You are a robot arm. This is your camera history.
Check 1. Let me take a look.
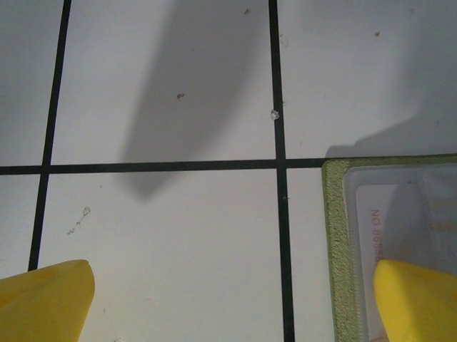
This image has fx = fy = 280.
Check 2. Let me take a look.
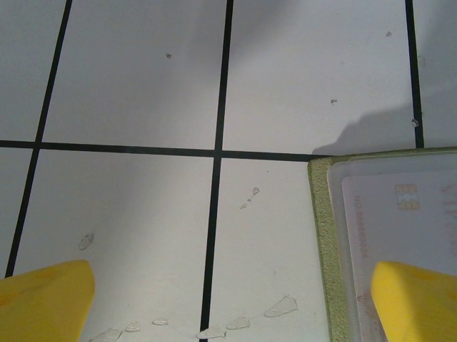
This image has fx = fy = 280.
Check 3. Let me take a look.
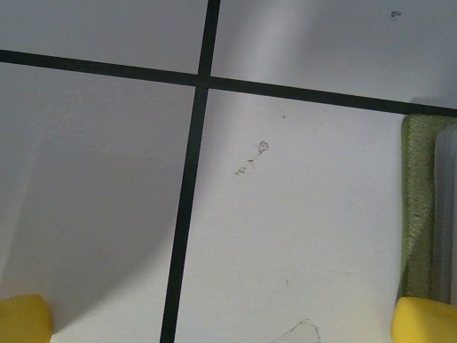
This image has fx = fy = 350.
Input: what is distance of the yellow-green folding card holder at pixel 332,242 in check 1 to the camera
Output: 10.4 centimetres
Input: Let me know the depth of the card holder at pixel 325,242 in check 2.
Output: 13.1 centimetres
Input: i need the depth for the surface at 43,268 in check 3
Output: 9.4 centimetres
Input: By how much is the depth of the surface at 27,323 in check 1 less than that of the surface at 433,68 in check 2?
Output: 8.0 centimetres
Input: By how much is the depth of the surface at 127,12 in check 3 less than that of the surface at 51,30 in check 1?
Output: 2.4 centimetres
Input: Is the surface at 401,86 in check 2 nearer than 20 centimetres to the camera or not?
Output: Yes
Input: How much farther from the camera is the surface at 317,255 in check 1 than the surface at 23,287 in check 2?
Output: 3.2 centimetres
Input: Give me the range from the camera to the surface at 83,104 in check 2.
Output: 15.7 centimetres
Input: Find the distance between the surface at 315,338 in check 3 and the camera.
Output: 9.5 centimetres
